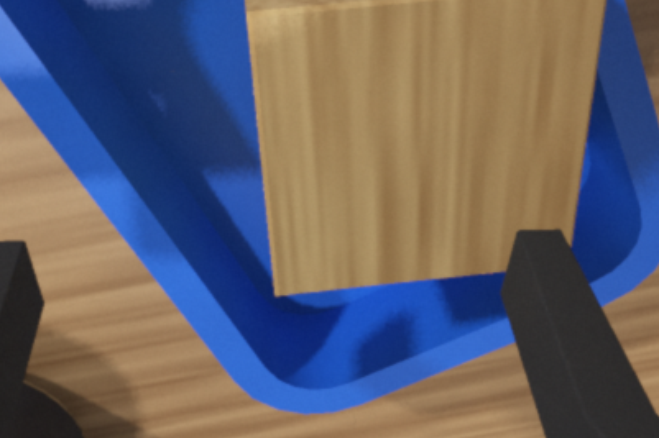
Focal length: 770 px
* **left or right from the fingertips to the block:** right
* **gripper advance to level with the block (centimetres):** 1.6
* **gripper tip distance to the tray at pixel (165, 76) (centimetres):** 6.4
